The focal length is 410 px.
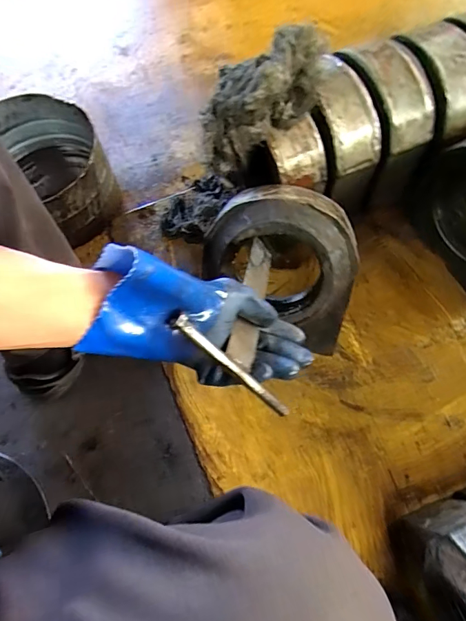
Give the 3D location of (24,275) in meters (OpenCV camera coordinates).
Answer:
(-0.165, -0.028, 0.326)

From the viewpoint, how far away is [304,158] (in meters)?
0.630

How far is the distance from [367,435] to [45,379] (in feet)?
1.708

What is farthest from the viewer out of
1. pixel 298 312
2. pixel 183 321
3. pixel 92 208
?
pixel 92 208

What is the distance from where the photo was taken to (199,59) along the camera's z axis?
1.012 m

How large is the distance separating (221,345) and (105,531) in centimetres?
18.7

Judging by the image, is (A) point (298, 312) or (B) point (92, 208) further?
(B) point (92, 208)

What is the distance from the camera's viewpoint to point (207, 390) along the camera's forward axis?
700 millimetres

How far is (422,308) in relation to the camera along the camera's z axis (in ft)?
2.462

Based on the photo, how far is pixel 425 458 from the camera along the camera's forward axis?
2.158 ft

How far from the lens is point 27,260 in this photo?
34.1cm

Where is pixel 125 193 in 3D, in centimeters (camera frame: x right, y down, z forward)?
(-22.3, -24.3, 85.3)

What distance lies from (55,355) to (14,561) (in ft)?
1.258

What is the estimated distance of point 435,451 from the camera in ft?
2.167

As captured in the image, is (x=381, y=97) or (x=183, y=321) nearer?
(x=183, y=321)

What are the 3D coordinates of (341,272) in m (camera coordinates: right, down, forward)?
(0.153, -0.053, 0.579)

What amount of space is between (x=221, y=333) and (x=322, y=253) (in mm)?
232

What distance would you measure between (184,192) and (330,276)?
16.71 inches

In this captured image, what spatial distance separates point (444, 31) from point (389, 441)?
691 mm

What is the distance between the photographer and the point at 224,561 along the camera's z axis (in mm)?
199

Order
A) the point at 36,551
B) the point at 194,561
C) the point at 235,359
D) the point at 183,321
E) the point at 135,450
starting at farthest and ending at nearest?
the point at 135,450, the point at 235,359, the point at 183,321, the point at 36,551, the point at 194,561

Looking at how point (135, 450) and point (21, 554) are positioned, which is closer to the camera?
point (21, 554)

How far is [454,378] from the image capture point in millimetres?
702
